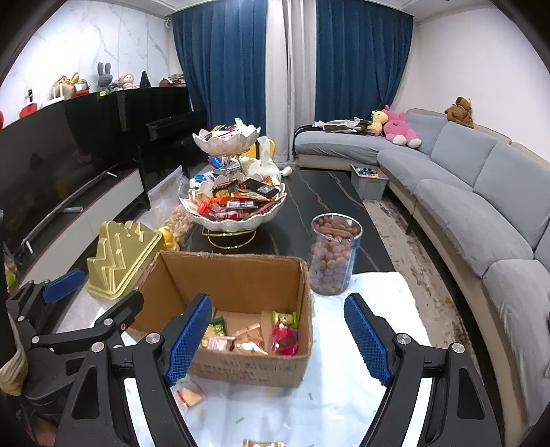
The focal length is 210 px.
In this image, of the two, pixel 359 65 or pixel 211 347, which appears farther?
pixel 359 65

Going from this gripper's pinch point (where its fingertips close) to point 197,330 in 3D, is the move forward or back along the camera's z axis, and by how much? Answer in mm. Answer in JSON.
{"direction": "back", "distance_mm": 31}

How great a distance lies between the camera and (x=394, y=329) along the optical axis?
1.107 feet

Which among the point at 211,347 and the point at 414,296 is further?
the point at 414,296

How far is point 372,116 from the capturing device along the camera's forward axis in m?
2.026

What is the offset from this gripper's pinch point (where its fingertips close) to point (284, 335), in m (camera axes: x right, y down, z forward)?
(0.008, 0.114, 0.169)

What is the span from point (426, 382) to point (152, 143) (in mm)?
2175

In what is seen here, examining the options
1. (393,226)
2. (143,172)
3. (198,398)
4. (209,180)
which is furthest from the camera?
(143,172)

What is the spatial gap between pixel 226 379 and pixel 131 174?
64.49 inches

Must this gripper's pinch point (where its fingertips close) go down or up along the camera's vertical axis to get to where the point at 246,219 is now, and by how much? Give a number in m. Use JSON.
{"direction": "up", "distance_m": 0.076}

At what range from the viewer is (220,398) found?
250 mm

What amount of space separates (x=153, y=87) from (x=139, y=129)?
0.678 metres

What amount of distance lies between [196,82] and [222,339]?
2.833 m

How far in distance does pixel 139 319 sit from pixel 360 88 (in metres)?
2.835

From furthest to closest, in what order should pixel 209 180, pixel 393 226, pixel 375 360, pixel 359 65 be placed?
1. pixel 359 65
2. pixel 393 226
3. pixel 209 180
4. pixel 375 360

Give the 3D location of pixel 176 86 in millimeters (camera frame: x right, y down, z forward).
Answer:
(-1202, -1775, 1835)

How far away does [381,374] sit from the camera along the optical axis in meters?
0.069

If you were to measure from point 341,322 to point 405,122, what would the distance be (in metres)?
2.400

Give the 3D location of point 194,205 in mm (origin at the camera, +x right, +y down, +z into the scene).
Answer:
(-223, -84, 530)

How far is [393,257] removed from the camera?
1.080m

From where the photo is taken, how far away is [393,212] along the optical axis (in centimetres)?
146.7

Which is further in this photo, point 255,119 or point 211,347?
point 255,119

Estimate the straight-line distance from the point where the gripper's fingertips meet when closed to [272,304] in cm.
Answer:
24.3

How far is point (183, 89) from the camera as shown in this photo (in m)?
1.981

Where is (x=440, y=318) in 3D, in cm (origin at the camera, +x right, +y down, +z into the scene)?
(76.1, 38.4, 72.0)

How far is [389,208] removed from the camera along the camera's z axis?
4.978 ft

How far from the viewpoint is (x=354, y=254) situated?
37.4 centimetres
